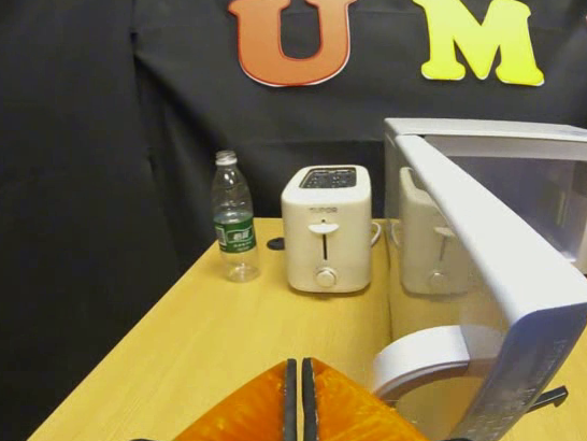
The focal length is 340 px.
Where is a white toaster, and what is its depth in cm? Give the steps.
Pixel: (325, 200)
Edges: (284, 230), (372, 227)
Size in pixels = sqrt((372 - 284)**2 + (230 - 227)**2) = 88 px
Physical size ~ 10.9 cm
Depth = focal length * physical size / size in pixels = 340 * 10.9 / 88 = 42.1 cm
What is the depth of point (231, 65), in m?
0.696
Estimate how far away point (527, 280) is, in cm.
8.9
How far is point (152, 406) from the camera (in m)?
0.248
